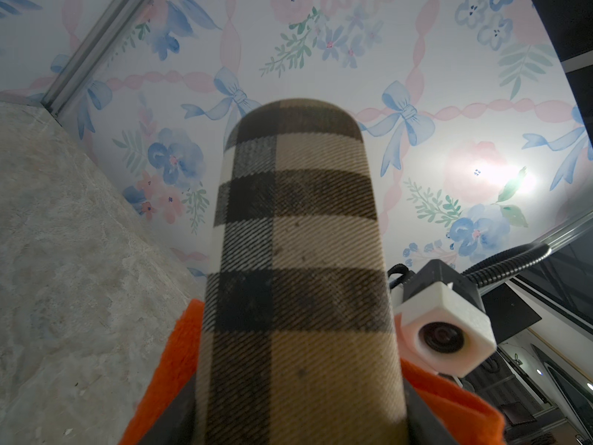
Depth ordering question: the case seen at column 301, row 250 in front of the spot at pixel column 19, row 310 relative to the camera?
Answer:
Yes.
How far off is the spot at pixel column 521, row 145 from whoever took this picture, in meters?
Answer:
0.582 meters.
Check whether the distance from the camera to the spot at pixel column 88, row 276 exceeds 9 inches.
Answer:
Yes.
